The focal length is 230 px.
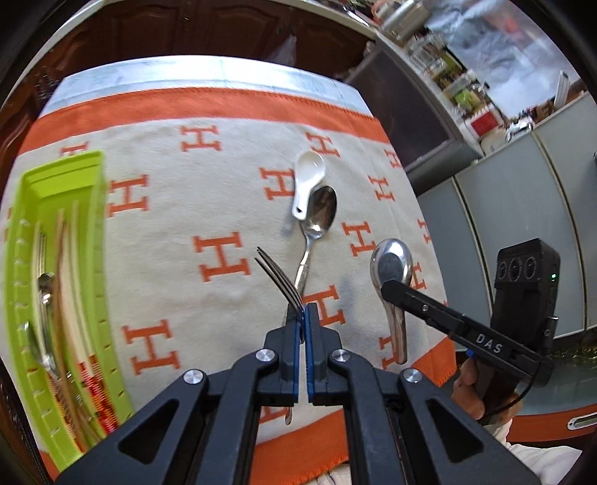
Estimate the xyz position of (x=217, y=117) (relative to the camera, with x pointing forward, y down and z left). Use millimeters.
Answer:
(253, -180, 105)

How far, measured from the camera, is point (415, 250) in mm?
338

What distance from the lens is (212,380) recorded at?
6.9 cm

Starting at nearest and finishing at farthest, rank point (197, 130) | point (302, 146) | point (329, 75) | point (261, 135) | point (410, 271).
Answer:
point (410, 271)
point (197, 130)
point (261, 135)
point (302, 146)
point (329, 75)

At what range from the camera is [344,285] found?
259 millimetres

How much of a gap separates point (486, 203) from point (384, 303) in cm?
58.2

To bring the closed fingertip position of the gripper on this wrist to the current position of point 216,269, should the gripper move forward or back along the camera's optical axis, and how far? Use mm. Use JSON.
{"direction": "forward", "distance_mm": 75}

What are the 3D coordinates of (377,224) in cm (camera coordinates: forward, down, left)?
(31.3, -4.1, -11.5)

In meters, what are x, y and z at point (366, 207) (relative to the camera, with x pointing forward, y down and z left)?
(0.313, -0.065, -0.100)

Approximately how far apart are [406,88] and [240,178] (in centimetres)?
79.0

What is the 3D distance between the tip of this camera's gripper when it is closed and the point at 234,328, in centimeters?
9.3

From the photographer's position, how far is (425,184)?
0.707 meters

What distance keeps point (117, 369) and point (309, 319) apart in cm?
17.7

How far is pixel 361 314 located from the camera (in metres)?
0.258

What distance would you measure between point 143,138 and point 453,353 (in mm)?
579

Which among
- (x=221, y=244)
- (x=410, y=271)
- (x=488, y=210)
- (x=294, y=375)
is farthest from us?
(x=488, y=210)

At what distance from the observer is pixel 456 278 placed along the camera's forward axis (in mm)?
592

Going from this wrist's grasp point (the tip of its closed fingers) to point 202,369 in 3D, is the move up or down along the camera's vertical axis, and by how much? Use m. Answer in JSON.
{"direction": "down", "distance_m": 0.068}

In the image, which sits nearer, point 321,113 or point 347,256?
point 347,256

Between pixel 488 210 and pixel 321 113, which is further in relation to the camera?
pixel 488 210

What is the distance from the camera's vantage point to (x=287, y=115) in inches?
12.04

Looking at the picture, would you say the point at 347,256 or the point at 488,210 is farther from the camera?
the point at 488,210

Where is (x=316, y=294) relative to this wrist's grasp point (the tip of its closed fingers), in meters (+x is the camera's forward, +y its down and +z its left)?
(0.110, 0.009, -0.021)

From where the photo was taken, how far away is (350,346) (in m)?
0.239

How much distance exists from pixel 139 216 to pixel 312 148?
24.2cm

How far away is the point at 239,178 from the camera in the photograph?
0.242 m

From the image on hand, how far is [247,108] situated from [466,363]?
0.403 metres
